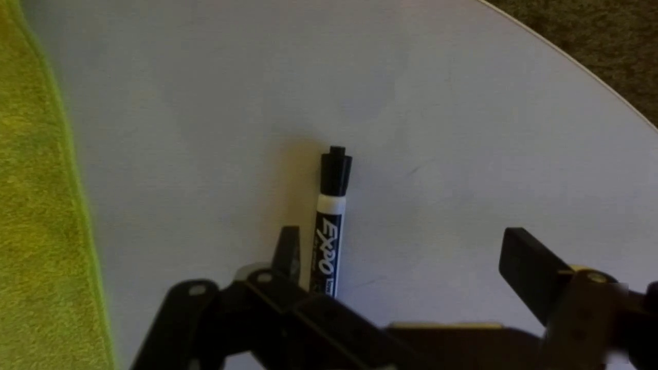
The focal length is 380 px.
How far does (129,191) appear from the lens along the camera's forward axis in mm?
226

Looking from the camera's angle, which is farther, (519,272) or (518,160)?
(518,160)

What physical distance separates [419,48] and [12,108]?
0.761ft

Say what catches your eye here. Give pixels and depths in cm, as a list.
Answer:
- black-capped white marker (330, 237): 22.1 cm

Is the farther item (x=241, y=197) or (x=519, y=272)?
(x=241, y=197)

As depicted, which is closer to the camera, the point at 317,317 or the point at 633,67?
the point at 317,317

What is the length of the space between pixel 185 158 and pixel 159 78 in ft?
0.155

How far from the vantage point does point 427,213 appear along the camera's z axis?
0.790 ft

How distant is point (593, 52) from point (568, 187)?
2.840 feet

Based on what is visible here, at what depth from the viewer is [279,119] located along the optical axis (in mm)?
224

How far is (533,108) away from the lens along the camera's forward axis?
0.232m

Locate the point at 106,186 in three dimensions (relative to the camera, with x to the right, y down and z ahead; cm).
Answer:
(-13.4, 0.0, 22.4)

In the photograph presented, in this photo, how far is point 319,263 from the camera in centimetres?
22.6

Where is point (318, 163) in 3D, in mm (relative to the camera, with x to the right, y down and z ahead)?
(-7, -14, 230)

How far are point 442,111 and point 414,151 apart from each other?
1.13 inches

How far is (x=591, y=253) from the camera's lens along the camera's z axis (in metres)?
0.254

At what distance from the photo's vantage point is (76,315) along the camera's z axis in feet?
0.771

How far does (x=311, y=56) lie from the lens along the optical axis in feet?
0.715
